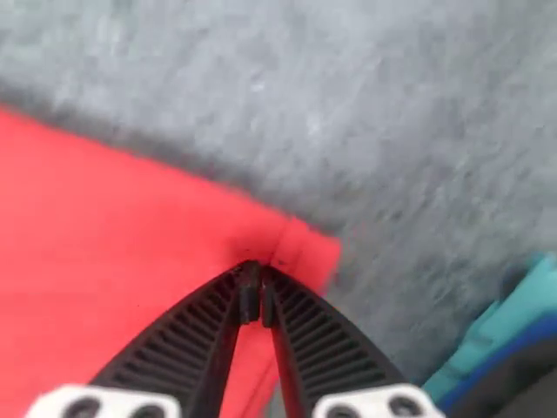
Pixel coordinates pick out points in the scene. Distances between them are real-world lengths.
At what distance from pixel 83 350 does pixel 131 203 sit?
5.0 centimetres

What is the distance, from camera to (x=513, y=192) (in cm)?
13.0

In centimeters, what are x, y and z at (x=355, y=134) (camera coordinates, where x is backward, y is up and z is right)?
(-12.0, 2.3, 2.1)

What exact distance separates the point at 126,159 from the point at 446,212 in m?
0.101

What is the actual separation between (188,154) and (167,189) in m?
0.012

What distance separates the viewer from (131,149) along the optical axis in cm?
11.4

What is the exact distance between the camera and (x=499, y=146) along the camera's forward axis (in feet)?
0.412

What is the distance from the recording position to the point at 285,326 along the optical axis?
100 millimetres

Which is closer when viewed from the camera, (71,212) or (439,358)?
(71,212)

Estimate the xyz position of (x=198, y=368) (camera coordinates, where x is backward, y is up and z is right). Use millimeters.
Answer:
(-85, -34, -19)

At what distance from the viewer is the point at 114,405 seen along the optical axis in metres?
0.069

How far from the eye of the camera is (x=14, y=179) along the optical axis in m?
0.112

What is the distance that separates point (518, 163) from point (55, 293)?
0.496ft

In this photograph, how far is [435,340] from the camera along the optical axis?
0.141 m

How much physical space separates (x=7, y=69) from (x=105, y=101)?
0.087ft

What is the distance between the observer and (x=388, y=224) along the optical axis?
0.421ft

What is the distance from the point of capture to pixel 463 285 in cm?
13.7

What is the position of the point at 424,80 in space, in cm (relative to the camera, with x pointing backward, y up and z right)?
(-11.8, 3.8, 4.1)

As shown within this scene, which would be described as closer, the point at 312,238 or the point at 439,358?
the point at 312,238

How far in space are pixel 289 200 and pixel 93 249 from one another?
60mm
